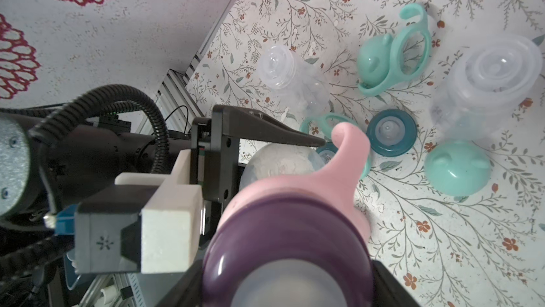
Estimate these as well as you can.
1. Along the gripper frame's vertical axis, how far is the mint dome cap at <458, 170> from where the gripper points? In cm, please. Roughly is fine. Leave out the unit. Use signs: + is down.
4
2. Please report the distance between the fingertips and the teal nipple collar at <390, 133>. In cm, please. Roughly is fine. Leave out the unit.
27
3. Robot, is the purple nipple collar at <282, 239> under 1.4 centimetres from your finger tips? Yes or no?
no
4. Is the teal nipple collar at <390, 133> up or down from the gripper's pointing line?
down
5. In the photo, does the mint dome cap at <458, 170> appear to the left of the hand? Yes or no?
no
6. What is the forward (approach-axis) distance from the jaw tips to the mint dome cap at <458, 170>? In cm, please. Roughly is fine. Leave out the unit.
15
